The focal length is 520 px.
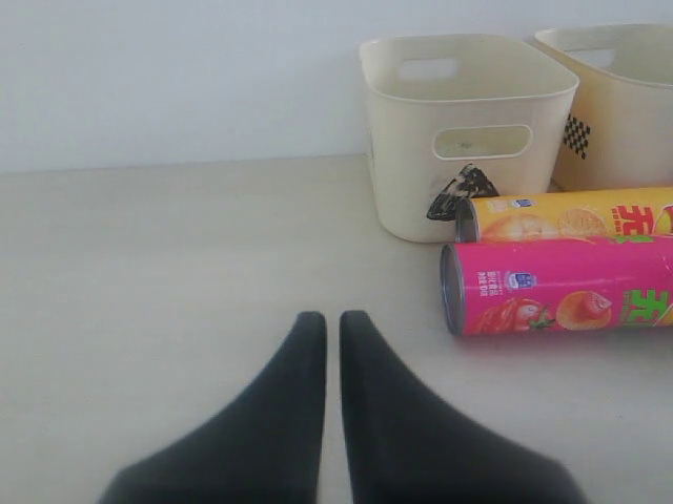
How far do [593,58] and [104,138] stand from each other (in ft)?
1.962

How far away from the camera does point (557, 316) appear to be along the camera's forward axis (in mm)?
349

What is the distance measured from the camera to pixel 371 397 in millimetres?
77

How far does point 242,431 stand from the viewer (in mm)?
68

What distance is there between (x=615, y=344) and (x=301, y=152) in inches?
17.19

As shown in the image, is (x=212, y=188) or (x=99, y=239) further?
(x=212, y=188)

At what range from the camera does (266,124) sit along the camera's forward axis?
0.660 meters

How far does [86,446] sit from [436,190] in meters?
0.322

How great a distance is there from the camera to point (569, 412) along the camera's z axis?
32.6 cm

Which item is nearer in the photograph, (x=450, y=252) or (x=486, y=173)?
(x=450, y=252)

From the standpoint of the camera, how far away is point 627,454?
0.985 ft

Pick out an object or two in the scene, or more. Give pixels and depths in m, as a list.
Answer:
- pink tube (557, 299): 0.343 m

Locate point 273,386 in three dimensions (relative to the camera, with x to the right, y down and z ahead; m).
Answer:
(-0.010, 0.025, 0.082)

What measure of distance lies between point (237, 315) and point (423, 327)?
14.7cm

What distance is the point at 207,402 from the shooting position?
1.118 feet

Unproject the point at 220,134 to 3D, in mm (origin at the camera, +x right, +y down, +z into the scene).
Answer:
(-146, -120, 665)

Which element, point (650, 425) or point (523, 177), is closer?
point (650, 425)

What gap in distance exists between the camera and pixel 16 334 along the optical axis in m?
0.405
